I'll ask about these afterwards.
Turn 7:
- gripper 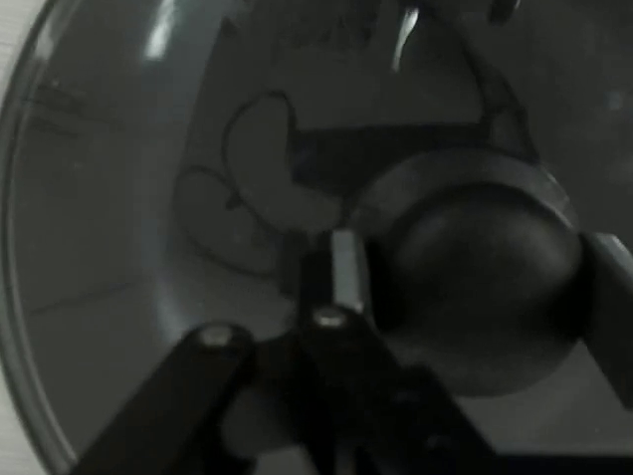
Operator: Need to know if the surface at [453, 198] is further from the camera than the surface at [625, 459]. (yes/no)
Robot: Yes.
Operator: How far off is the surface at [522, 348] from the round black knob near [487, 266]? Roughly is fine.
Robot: 0.02 meters.
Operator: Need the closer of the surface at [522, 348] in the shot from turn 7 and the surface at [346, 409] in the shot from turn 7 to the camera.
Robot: The surface at [346, 409] in the shot from turn 7.
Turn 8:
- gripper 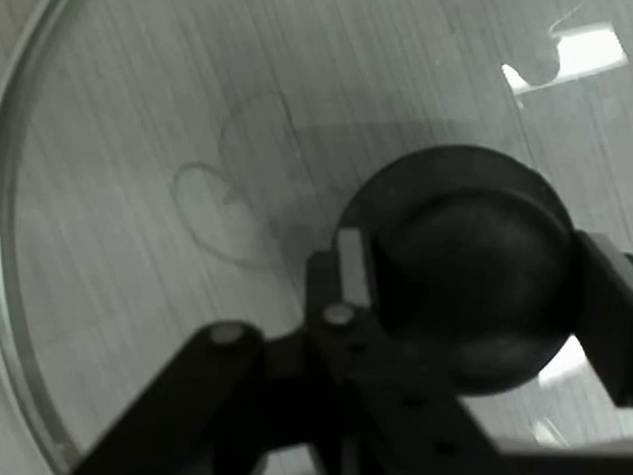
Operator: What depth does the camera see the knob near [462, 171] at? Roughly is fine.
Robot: 0.16 meters.
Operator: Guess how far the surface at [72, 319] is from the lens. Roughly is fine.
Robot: 0.22 meters.
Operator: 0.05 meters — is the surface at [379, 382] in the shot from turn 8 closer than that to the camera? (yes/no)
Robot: No.
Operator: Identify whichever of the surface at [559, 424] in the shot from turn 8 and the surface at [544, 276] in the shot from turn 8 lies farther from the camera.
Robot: The surface at [559, 424] in the shot from turn 8.
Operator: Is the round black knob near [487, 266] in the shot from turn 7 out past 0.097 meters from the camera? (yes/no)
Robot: Yes.
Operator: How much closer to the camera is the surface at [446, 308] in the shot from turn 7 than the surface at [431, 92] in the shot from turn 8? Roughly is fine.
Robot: 0.04 meters.
